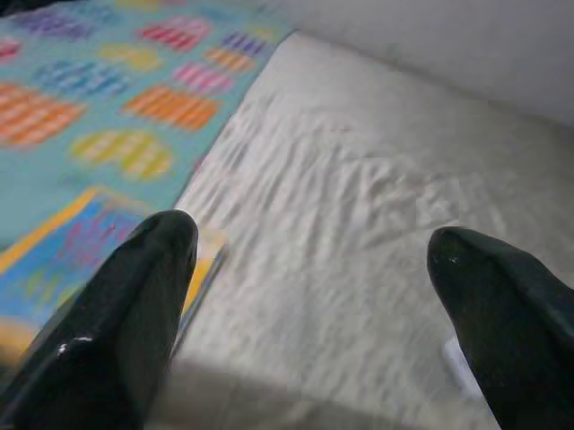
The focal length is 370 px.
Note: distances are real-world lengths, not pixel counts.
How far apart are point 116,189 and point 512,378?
44.3cm

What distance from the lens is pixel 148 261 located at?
70 mm

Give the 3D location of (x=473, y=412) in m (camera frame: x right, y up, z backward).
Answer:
(0.168, -0.182, -0.343)

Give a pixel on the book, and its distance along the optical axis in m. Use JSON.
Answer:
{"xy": [81, 269], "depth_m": 0.323}

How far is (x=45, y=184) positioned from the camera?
394mm

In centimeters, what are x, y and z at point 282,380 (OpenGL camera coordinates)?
(-1.0, -14.0, -31.3)

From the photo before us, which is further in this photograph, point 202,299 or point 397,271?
point 397,271

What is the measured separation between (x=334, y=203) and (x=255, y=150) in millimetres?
160

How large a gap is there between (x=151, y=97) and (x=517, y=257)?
2.183 ft

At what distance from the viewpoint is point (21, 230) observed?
1.101 feet

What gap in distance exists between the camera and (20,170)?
1.318 ft

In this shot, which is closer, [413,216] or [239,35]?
[413,216]

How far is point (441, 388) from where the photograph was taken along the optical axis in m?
0.35

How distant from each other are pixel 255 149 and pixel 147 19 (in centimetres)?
59.0

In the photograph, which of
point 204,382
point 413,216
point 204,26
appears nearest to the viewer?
point 204,382

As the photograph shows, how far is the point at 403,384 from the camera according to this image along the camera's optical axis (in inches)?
13.55

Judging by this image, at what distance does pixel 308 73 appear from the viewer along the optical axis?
38.69 inches

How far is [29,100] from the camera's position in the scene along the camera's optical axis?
515 mm
